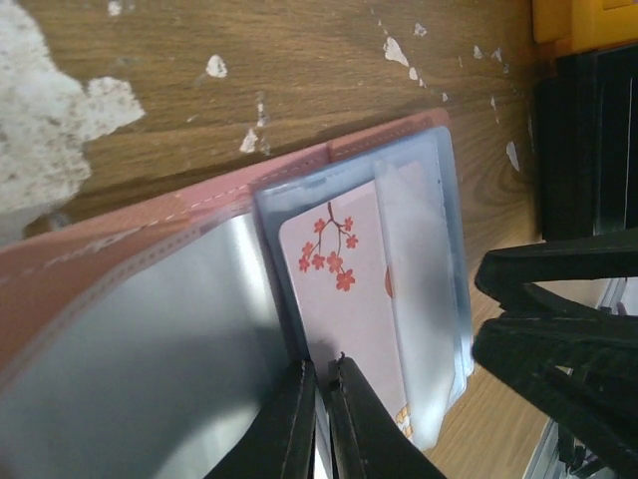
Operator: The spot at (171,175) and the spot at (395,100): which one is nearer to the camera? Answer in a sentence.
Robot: Between the spot at (171,175) and the spot at (395,100), the lens is nearest to the spot at (171,175).
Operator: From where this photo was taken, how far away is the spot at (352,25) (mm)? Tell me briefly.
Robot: The depth of the spot at (352,25) is 107 mm.
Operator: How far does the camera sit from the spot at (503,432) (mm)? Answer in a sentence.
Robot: The distance from the camera to the spot at (503,432) is 221 mm.
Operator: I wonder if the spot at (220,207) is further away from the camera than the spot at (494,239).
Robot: nope
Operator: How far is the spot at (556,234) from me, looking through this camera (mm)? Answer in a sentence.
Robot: The spot at (556,234) has a depth from the camera of 244 mm.
